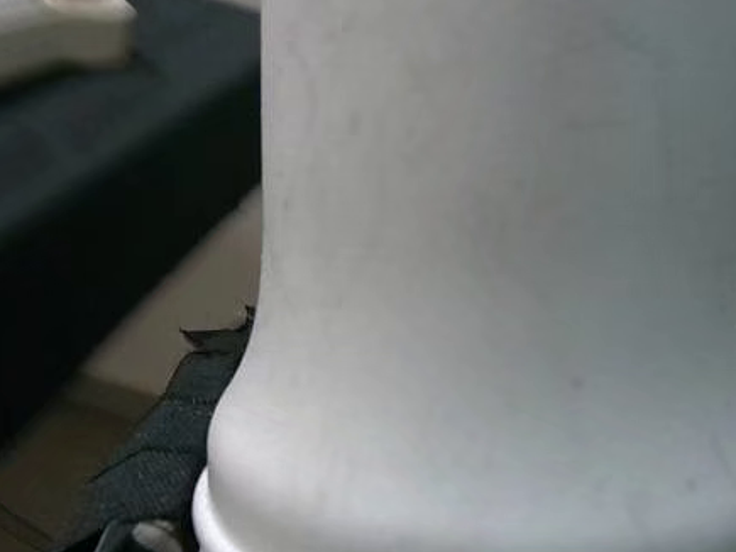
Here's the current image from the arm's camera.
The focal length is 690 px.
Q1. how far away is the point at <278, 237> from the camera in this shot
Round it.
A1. 0.06 m

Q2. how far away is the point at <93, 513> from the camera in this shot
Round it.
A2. 0.06 m

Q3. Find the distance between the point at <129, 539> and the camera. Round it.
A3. 0.06 m

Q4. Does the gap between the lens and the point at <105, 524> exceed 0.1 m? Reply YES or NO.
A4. NO

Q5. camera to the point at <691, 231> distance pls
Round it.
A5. 0.06 m

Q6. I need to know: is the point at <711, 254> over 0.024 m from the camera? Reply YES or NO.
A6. YES

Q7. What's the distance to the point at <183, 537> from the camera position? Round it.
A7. 0.06 m

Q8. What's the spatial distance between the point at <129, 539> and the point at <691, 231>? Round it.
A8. 0.06 m

